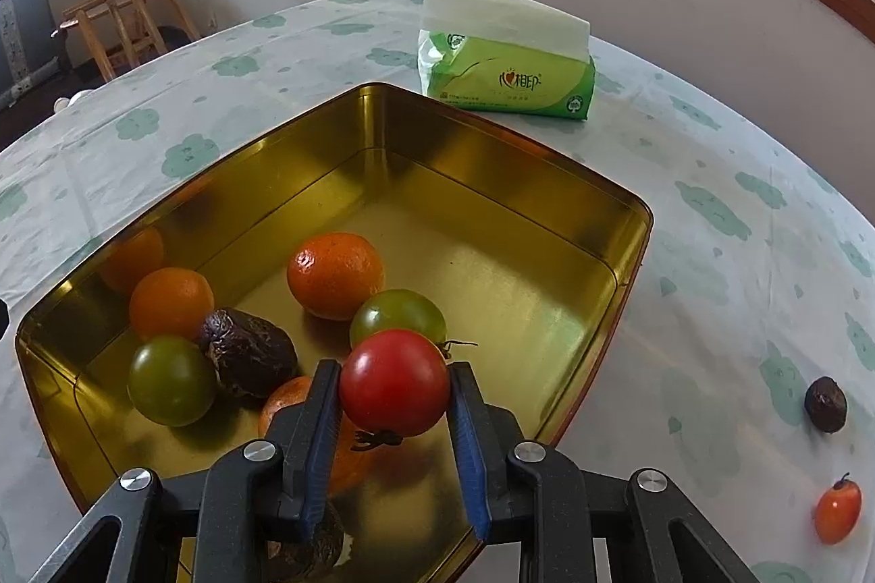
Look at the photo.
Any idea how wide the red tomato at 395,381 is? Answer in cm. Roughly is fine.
Something like 3 centimetres.
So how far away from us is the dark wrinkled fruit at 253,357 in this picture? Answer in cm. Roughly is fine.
Its depth is about 14 centimetres.
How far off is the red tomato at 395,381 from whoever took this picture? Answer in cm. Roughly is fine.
Roughly 10 centimetres.
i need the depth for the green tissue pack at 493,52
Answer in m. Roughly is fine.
Roughly 0.27 metres.
